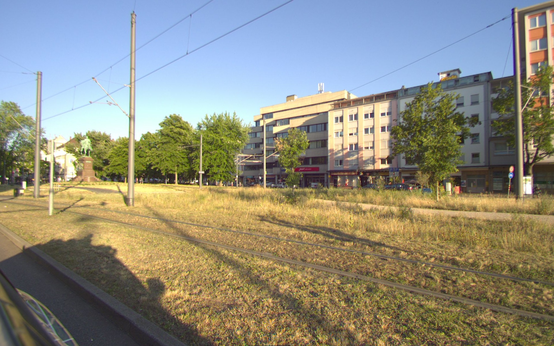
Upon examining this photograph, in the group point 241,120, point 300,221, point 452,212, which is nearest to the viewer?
point 300,221

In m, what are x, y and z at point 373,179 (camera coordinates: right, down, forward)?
(16.45, 1.13, 47.14)

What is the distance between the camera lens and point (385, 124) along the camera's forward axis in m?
53.5

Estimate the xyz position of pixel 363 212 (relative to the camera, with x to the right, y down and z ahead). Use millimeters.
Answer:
(4009, 1738, 12629)

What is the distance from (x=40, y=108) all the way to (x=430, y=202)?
32.4 metres

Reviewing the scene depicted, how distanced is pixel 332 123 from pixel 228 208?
48.6 metres

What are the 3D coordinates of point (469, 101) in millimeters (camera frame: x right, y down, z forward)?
(30650, -10701, 44832)

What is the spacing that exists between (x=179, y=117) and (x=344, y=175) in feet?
128

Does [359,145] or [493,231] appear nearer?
[493,231]

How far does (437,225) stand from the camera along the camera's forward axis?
9793 millimetres

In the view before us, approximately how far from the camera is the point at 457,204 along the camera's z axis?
51.2 feet

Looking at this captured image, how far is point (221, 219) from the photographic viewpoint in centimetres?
1149

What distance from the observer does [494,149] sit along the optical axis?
4266 centimetres

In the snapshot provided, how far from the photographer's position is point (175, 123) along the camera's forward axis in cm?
6624

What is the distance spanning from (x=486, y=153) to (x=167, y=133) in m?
58.8

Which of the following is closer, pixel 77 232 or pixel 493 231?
pixel 77 232

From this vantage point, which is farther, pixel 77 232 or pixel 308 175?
pixel 308 175

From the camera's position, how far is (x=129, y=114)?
17081 millimetres

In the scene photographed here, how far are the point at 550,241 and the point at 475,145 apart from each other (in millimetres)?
45496

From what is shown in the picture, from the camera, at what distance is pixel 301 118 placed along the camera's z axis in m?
72.6

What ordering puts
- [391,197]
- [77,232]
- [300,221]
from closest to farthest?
1. [77,232]
2. [300,221]
3. [391,197]

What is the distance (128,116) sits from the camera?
55.9 ft

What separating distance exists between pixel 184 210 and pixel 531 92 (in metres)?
43.3
